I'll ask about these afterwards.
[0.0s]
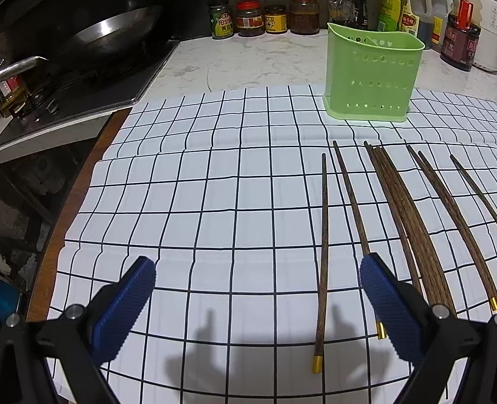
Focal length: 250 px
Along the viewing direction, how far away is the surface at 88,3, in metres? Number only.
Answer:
0.530
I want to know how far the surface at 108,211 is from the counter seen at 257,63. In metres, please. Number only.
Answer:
0.448
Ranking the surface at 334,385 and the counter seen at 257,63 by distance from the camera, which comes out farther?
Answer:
counter seen at 257,63
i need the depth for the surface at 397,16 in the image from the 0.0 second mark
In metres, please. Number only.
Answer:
0.522
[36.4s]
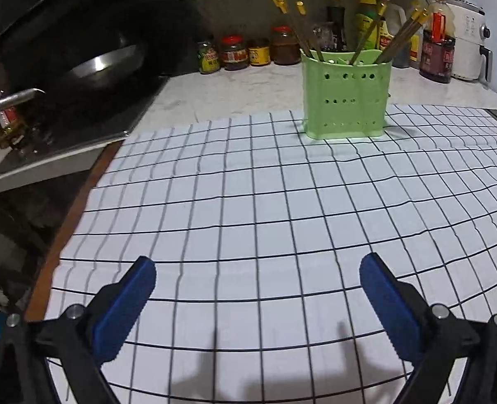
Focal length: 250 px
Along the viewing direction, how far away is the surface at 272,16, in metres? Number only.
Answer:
0.667
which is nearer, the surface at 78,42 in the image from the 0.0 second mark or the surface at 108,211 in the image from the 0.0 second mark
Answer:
surface at 108,211 in the image from the 0.0 second mark
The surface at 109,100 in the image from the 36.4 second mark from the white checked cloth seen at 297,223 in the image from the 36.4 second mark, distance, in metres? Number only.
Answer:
0.641
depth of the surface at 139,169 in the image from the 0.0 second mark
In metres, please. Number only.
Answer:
0.338
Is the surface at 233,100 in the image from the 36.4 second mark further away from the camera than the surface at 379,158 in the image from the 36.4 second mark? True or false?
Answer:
True
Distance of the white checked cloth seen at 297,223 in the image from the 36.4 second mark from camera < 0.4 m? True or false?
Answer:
True
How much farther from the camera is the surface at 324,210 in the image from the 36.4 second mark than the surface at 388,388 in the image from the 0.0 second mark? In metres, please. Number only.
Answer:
0.140
